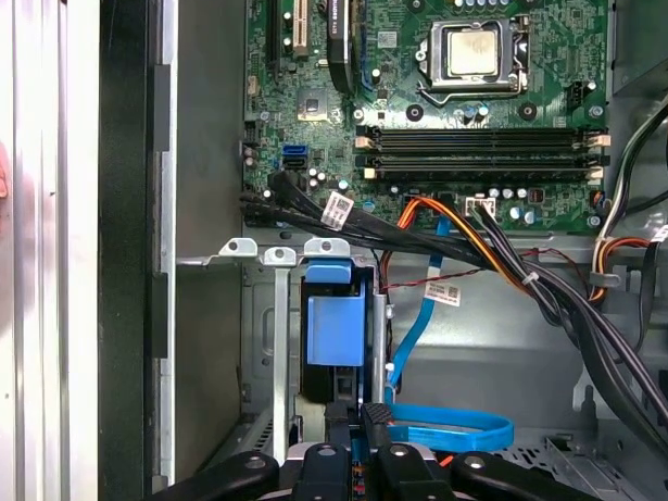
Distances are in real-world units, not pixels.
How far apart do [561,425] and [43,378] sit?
0.41 metres

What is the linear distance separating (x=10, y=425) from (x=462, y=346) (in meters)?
0.37

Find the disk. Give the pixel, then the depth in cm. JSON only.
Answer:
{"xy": [336, 330], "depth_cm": 16.3}

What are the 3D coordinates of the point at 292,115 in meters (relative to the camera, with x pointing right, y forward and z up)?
(-0.029, 0.307, 0.096)

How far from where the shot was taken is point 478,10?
0.29 meters

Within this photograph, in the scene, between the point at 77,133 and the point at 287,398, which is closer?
the point at 287,398

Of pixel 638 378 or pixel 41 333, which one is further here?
pixel 41 333

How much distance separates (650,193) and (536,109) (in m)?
0.10

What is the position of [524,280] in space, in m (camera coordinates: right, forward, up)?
(0.104, 0.236, -0.017)

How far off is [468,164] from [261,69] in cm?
16.1

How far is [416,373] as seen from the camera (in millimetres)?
316

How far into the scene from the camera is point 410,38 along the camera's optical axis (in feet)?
0.98

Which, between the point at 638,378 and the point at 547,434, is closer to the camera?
the point at 638,378

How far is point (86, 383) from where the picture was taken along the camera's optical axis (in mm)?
344

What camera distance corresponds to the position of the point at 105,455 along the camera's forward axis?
0.15 m

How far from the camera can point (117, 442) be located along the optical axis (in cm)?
15.3

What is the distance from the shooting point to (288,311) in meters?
0.17

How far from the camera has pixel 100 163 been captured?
154 millimetres
